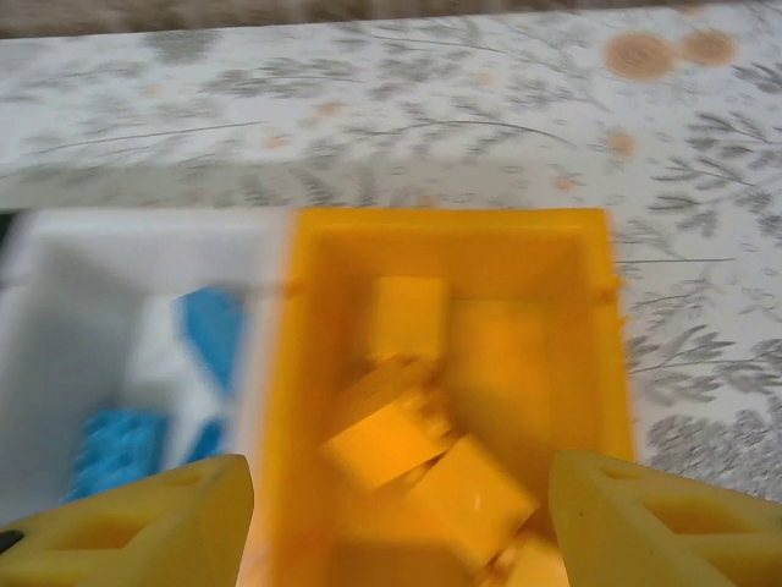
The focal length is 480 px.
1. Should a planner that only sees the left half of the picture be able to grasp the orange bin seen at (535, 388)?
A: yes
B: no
B
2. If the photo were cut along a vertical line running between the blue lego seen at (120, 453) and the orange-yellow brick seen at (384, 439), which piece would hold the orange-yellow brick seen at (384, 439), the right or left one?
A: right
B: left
A
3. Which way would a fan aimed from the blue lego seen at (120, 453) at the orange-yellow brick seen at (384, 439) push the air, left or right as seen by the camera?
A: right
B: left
A
